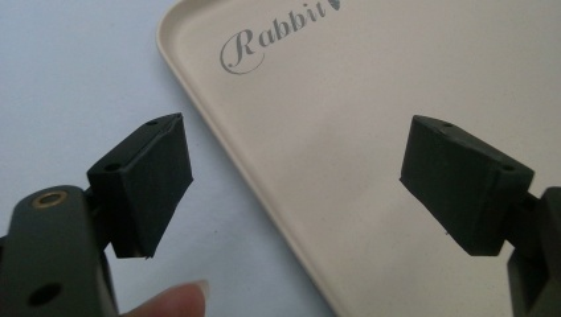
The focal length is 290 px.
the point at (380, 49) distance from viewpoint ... 18.8 centimeters.
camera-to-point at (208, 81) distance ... 17.6 centimeters.
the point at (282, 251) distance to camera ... 14.3 centimeters.
